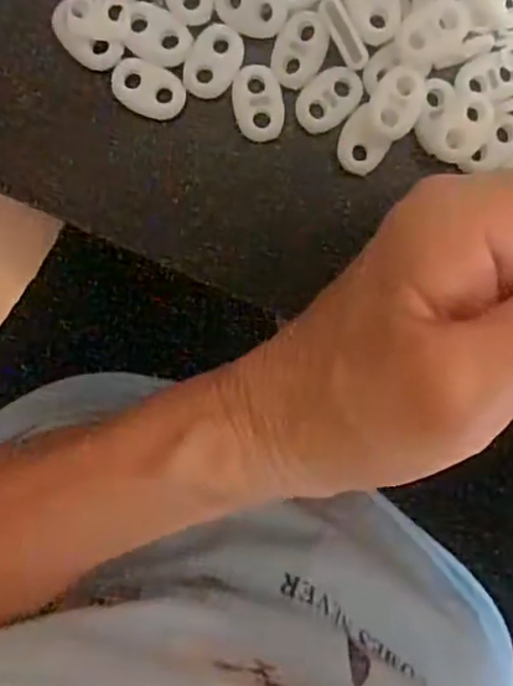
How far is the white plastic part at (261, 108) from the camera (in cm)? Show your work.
Edges: (251, 64), (266, 142)
Actual span ≈ 2.4 cm
Apparent span = sqrt((266 - 251)^2 + (142 - 64)^2) = 79 px
Focal length ≈ 710 px
Depth = focal length * actual span / apparent span = 710 * 2.4 / 79 = 21.6 cm
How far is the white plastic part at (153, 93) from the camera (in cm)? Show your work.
Edges: (111, 75), (185, 104)
Actual span ≈ 2.4 cm
Apparent span = sqrt((185 - 111)^2 + (104 - 75)^2) = 79 px
Depth = focal length * actual span / apparent span = 710 * 2.4 / 79 = 21.6 cm
